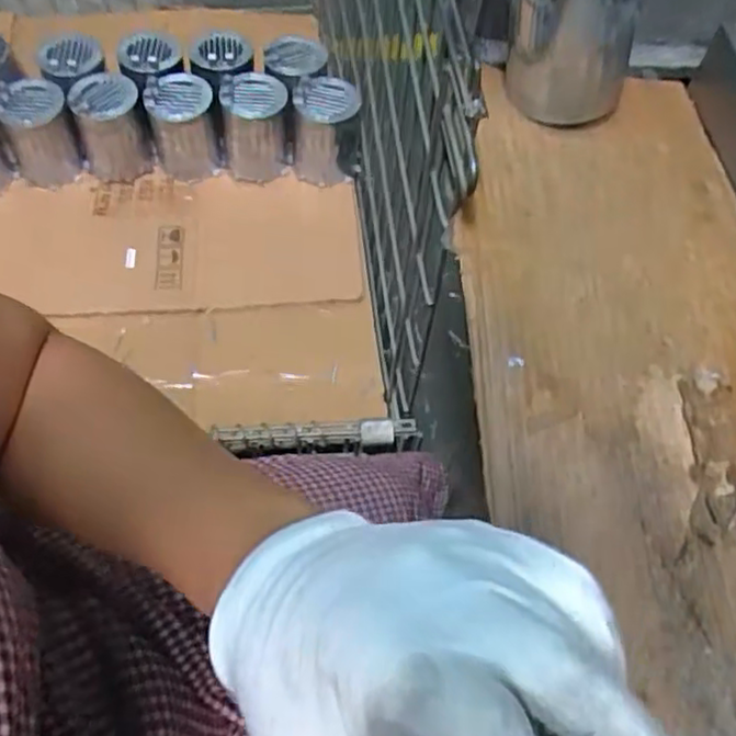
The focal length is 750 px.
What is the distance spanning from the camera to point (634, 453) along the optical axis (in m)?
0.436

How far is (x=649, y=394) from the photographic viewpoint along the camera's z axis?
17.92 inches

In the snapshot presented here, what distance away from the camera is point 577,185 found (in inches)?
20.69

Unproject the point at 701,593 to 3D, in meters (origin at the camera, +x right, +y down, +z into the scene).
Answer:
(0.172, 0.116, 0.402)

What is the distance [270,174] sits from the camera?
3.416 ft

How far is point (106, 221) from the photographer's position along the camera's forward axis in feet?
3.232

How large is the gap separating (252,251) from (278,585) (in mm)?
814

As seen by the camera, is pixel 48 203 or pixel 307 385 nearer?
pixel 307 385

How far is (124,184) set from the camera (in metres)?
1.025

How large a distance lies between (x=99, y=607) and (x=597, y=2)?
1.633ft

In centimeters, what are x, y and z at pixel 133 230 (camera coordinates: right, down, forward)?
(-31.4, -18.4, 98.0)

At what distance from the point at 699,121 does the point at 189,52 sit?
0.685 meters

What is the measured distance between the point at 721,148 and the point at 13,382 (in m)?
0.542

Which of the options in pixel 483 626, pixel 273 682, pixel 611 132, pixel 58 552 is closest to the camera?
pixel 483 626

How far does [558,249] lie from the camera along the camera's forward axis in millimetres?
502

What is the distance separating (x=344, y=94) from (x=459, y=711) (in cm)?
92.6

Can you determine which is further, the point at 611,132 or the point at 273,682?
the point at 611,132

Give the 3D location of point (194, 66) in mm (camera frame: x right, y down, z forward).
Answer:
(-232, -404, 976)

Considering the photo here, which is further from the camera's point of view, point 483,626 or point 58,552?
point 58,552

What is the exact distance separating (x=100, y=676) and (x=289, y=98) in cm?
76.1

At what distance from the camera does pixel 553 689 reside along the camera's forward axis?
18.6 cm

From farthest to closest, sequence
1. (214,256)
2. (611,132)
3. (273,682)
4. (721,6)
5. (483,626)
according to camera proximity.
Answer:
(214,256)
(721,6)
(611,132)
(273,682)
(483,626)

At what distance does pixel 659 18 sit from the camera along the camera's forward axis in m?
0.717
